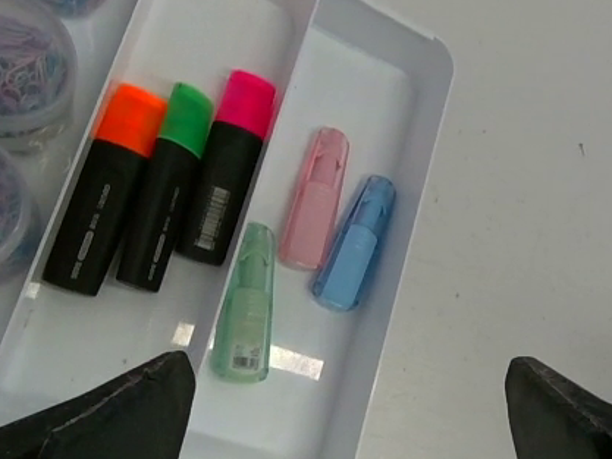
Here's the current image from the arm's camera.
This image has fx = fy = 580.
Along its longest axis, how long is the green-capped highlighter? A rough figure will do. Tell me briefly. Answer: The length of the green-capped highlighter is about 9 cm.
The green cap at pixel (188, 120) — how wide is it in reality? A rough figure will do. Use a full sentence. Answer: A gripper closing on the green cap at pixel (188, 120) needs an opening of about 2 cm.
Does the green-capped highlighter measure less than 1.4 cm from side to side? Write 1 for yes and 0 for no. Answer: 0
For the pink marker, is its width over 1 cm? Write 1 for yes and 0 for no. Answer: 1
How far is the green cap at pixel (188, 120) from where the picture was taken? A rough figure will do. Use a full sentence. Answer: The estimated depth of the green cap at pixel (188, 120) from the camera is 29 cm.
